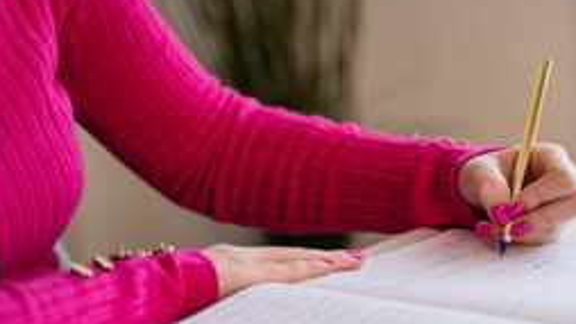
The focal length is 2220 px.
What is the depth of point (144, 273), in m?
1.089
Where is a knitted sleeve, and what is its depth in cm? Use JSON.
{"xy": [236, 130], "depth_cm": 139.9}
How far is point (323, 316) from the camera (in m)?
1.074
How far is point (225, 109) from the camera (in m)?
1.406
